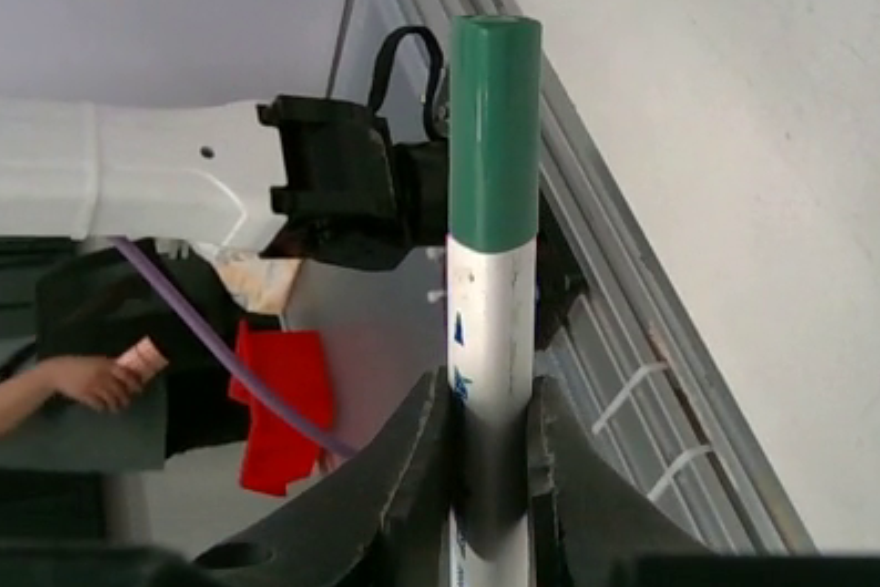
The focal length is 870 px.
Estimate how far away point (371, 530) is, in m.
0.08
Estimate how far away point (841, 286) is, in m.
0.31
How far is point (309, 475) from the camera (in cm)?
94.0
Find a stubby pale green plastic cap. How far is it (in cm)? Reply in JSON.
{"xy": [495, 120], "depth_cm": 11.5}
